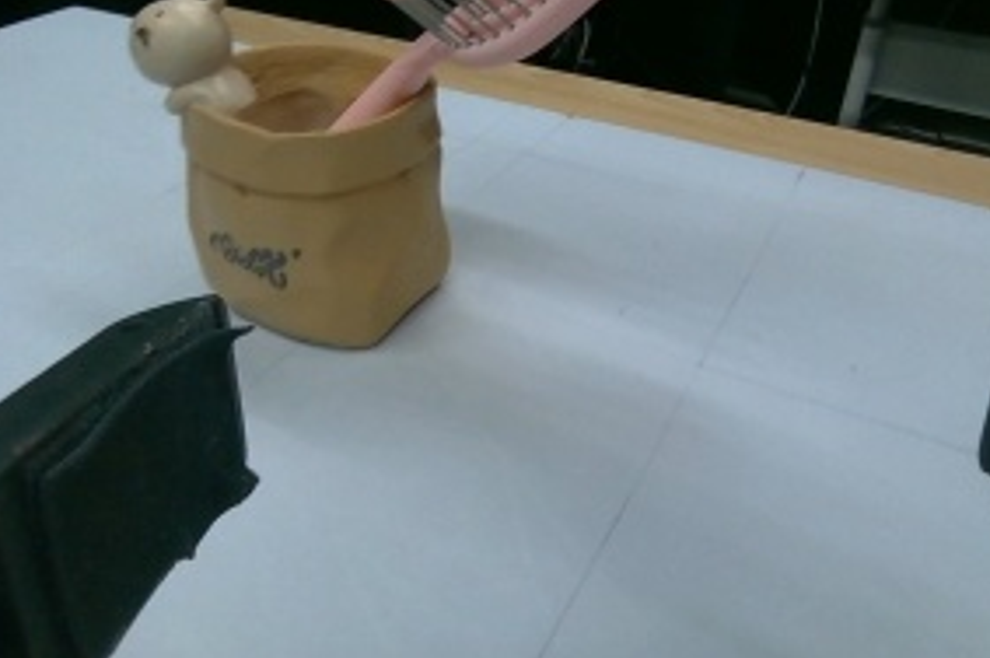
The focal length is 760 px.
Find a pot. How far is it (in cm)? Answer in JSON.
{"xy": [316, 215], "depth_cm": 21.7}
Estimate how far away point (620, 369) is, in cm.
24.1
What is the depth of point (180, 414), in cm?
7.5
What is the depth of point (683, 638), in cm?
17.0
